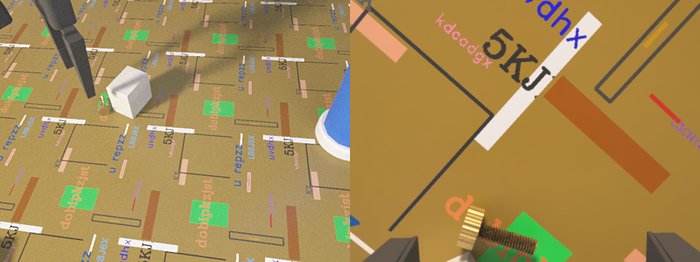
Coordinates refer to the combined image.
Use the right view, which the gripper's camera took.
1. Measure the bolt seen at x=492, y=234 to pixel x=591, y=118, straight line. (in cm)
The distance separating the bolt seen at x=492, y=234 and pixel x=591, y=118 is roughly 6.9cm.
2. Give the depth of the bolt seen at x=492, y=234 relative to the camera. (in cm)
From the lens, the bolt seen at x=492, y=234 is about 19.5cm away.
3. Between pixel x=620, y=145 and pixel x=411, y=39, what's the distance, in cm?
The distance from pixel x=620, y=145 to pixel x=411, y=39 is 10.6cm.
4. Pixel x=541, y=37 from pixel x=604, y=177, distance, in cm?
Pixel x=604, y=177 lies at a distance from pixel x=541, y=37 of about 7.0cm.
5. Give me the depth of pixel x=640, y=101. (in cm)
The range from the camera to pixel x=640, y=101 is 19.9cm.
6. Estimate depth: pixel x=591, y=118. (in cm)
The camera sees pixel x=591, y=118 at a depth of 20.0cm.
